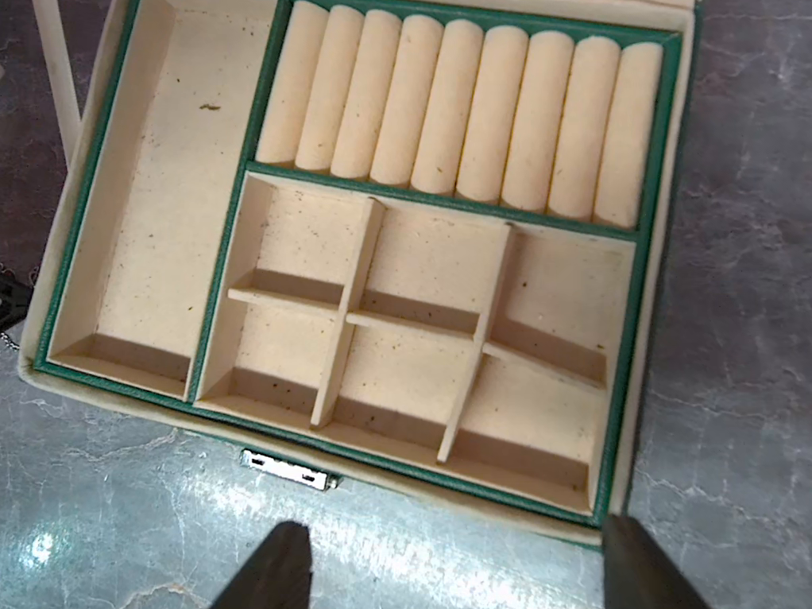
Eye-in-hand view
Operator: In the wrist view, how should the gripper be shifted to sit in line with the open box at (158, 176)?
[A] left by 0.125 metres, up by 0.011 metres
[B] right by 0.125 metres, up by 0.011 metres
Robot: A
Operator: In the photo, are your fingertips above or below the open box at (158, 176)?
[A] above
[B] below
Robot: B
